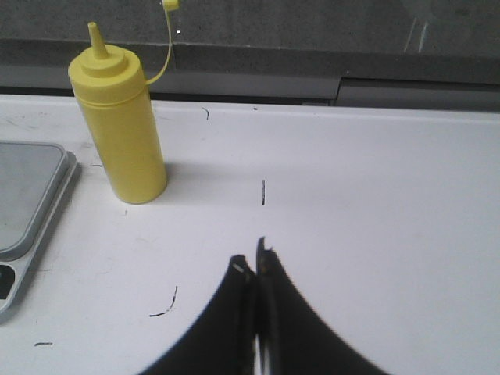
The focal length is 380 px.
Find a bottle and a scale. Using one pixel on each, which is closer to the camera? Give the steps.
Bottle: at (106, 73), depth ~ 31.6 cm
Scale: at (37, 171), depth ~ 41.5 cm
Depths: 31.6 < 41.5
Closer to the camera: bottle
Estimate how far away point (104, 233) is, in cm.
40.9
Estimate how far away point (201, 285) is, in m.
0.376
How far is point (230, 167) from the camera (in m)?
0.478
